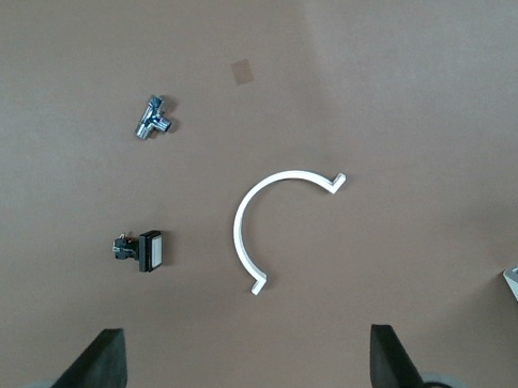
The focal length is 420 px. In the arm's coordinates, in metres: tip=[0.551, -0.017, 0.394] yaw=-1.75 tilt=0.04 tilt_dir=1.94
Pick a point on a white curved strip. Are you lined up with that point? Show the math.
White curved strip: at (288, 174)
Going straight down, the gripper lands at: (278, 193)
Gap right in the picture ≈ 0.014 m
Gap up in the picture ≈ 0.026 m
Picture right, in the arm's axes = (cos(yaw), sin(yaw)) = (cos(-1.75), sin(-1.75)) = (-0.178, -0.984)
Picture up, in the arm's axes = (-sin(yaw), cos(yaw)) = (0.984, -0.178)
Move = gap right · picture right + gap up · picture up = 0.014 · (-0.178, -0.984) + 0.026 · (0.984, -0.178) = (0.023, -0.018) m
Goal = tip + move = (0.551, -0.017) + (0.023, -0.018) = (0.574, -0.035) m
Length of the move = √(0.023² + (-0.018)²) = 0.029 m
Lined up (within 0.02 m)? 0.029 ≥ 0.02, so no
